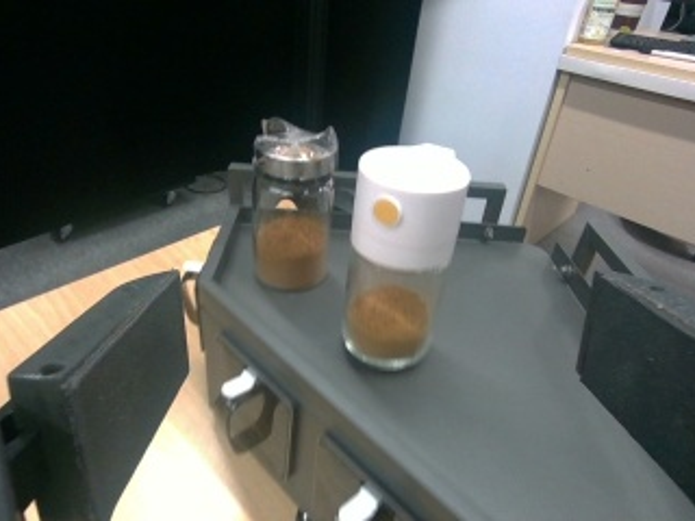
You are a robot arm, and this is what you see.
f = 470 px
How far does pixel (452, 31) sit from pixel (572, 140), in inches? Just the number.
21.3

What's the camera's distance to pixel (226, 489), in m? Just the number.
0.371

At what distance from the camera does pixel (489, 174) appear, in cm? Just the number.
172.7

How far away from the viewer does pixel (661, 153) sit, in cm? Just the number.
134.9

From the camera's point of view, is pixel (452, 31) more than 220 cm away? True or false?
false

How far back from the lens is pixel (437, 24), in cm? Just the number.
162.8

